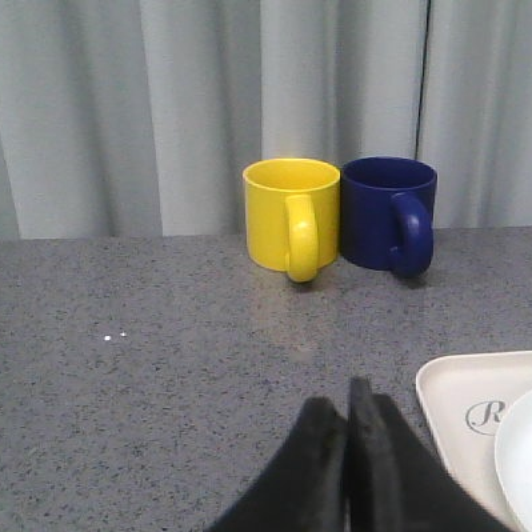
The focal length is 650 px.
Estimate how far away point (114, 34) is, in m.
0.595
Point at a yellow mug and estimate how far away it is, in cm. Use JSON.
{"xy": [292, 192], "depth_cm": 56.1}
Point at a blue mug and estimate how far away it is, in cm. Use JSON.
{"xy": [387, 192], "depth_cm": 56.6}
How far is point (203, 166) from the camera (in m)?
0.636
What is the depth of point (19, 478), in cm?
37.6
